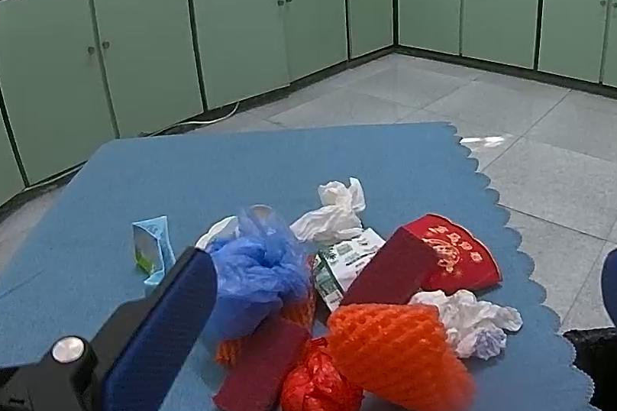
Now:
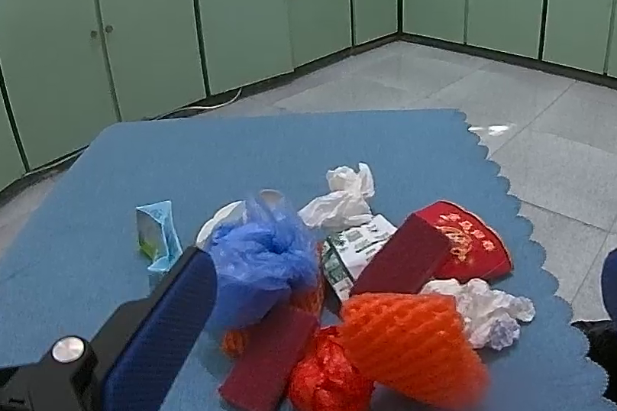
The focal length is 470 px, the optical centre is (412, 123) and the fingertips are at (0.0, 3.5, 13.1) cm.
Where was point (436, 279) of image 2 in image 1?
[423, 291]
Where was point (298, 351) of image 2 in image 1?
[289, 360]
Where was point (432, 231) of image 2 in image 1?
[420, 244]
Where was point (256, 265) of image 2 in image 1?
[247, 278]
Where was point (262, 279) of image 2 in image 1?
[253, 292]
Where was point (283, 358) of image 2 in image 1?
[275, 368]
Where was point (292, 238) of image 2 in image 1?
[283, 252]
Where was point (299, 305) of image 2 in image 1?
[290, 317]
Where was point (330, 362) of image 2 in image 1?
[319, 371]
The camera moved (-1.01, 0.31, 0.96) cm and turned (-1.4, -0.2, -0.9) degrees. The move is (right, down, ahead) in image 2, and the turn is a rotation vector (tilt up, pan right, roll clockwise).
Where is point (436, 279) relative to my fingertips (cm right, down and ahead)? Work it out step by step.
Same point in image 1: (423, 291)
Lens distortion: small
Without the rotation = (423, 291) rotated by (1.4, 0.2, 0.9) degrees = (422, 278)
Disparity in x = 422 - 436 = -14 px
Pixels from centre = 422 - 412 = 10 px
Depth = (focal length · move right - pixels from centre · move ahead) / disparity = (470 · (-1.01) - 10 · 0.96) / (-14) = (-474.7 - 9.6) / (-14) = -484.3 / (-14) = 34.6 cm
Right of the camera ≈ 1.9 cm
Down from the camera ≈ 12.0 cm
Offset = (right, down, depth) - fingertips = (1.9, 12.0, 34.6) - (0.0, 3.5, 13.1) = (1.9, 8.5, 21.5) cm
Between the fingers? no
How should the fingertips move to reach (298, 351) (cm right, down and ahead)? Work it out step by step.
Same point in image 1: (289, 360)
Lens distortion: too large to triangulate
Estimated depth ≈ 28.8 cm
Right of the camera ≈ -7.8 cm
Down from the camera ≈ 15.6 cm
Offset = (right, down, depth) - fingertips = (-7.8, 15.6, 28.8) - (0.0, 3.5, 13.1) = (-7.8, 12.1, 15.7) cm
Between the fingers? no
